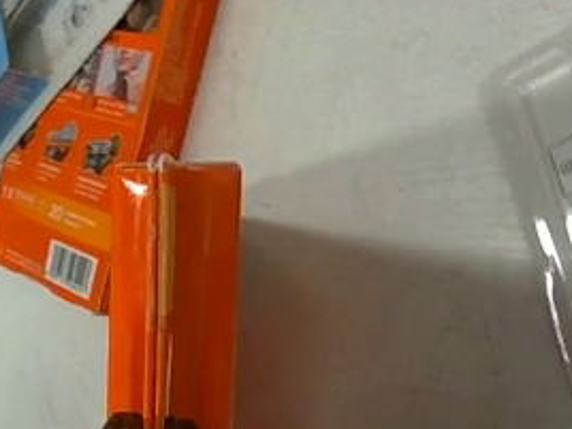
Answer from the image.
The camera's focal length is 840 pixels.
Relative to the camera, the point at <327, 124> sits at a depth of 30.7 cm.
Of the point at <171, 182> and the point at <210, 77>, the more remote from the camera is the point at <210, 77>.
Out of the point at <314, 205> and the point at <178, 146>, closest to the camera is the point at <314, 205>.
The camera sees the point at <434, 316> at a depth of 26.9 cm.
The distance from the camera to the point at <462, 169> is 27.1 cm.
